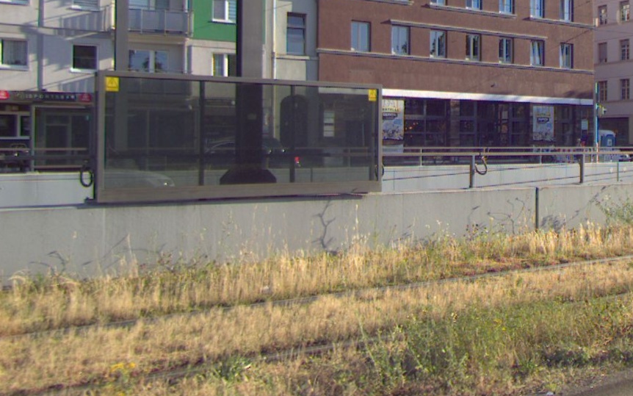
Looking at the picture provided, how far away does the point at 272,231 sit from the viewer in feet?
26.8

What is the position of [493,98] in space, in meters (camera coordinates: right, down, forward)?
(11.71, -6.24, 46.62)

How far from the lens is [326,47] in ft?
132

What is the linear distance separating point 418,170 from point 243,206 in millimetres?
8027

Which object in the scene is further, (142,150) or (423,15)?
(423,15)

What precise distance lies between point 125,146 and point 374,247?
111 inches

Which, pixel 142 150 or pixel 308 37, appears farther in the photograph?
pixel 308 37

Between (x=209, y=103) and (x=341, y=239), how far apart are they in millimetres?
32958

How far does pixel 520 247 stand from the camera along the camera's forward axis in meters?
8.47

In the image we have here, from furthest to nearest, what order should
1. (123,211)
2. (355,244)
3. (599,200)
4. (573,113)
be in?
(573,113) > (599,200) > (355,244) > (123,211)

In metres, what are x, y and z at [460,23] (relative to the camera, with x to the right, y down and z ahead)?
(8.78, -10.31, 43.35)

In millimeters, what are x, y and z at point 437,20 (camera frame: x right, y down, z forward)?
(7206, -10269, 42540)

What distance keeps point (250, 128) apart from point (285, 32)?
3260 centimetres

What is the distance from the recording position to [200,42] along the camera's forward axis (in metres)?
37.5

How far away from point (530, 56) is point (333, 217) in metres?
41.0

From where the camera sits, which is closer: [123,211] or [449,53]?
[123,211]

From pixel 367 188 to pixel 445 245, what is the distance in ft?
3.79

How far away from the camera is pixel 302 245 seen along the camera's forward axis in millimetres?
8247

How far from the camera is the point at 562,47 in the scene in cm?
4715

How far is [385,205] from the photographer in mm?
8790

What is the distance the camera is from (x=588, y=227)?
362 inches

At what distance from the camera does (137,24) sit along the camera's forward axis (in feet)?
118

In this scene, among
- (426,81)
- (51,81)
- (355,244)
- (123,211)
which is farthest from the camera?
(426,81)
